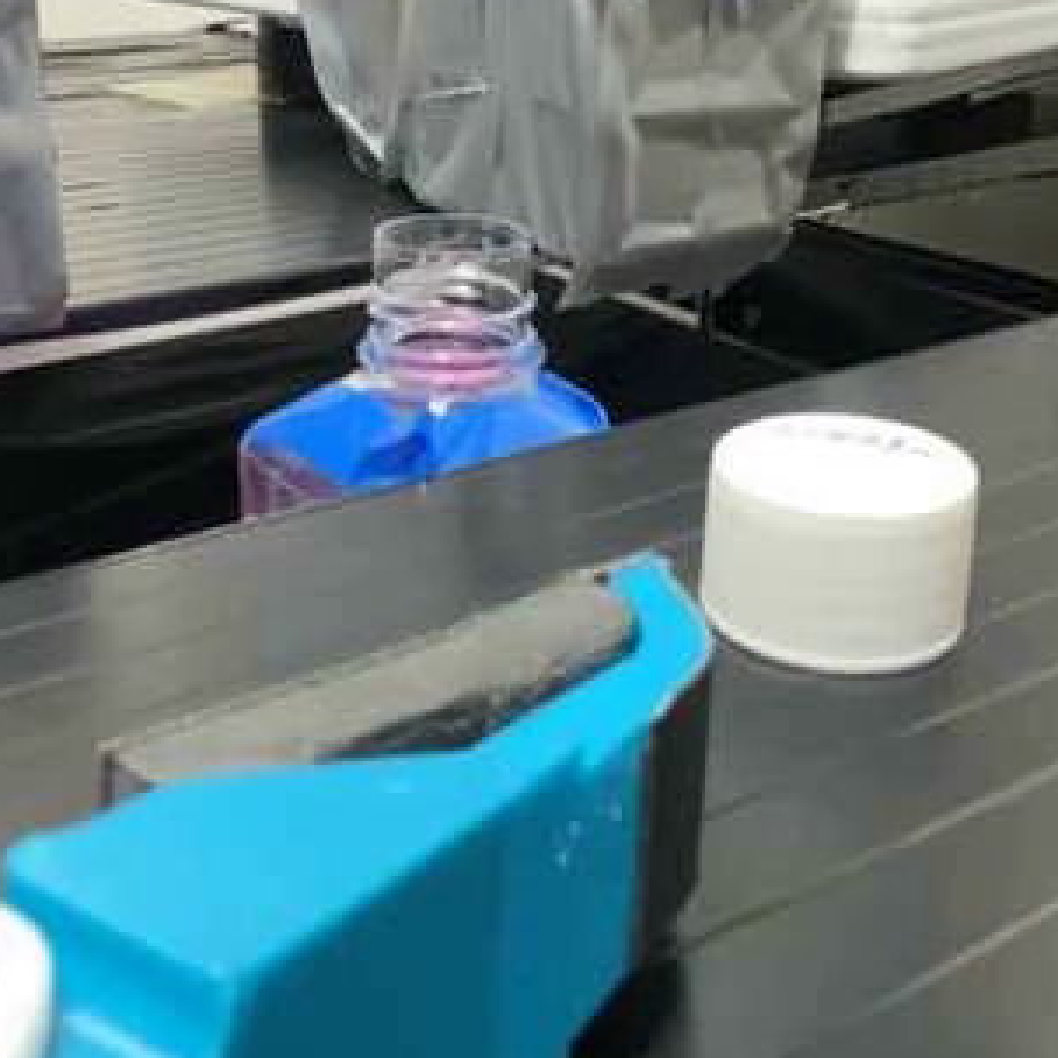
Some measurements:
0.6 in wide hole, the white cap pass or not
Yes or no?
Answer: no
What's the depth of the white cap in this frame? Tell me briefly.
Answer: Maybe 8.3 in.
